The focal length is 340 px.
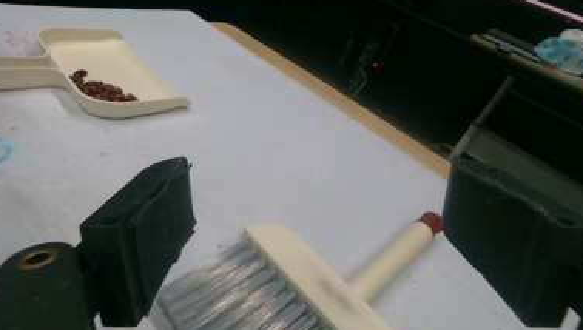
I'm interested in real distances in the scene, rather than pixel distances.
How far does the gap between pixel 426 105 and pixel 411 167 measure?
1501 mm

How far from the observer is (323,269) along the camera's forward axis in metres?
0.22

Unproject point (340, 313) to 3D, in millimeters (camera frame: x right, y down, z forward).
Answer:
(29, 90, 201)

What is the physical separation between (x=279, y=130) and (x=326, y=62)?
4.279ft

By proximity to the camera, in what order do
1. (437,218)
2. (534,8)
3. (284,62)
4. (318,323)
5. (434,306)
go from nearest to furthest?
(318,323)
(434,306)
(437,218)
(284,62)
(534,8)

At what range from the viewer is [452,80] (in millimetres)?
1629

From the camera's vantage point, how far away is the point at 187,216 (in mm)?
97

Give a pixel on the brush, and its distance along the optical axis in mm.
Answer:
[327, 289], 212 mm

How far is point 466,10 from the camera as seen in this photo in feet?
5.13

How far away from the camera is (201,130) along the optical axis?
1.137ft

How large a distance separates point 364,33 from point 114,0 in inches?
50.23

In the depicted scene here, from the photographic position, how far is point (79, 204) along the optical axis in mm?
234

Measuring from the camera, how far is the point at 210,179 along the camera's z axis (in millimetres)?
294

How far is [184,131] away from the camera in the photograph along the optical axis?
337 millimetres

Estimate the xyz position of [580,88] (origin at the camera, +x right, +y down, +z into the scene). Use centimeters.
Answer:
(76.2, -20.1, 87.9)

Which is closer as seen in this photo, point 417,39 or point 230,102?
point 230,102

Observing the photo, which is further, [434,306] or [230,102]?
[230,102]

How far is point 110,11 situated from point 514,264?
0.61m
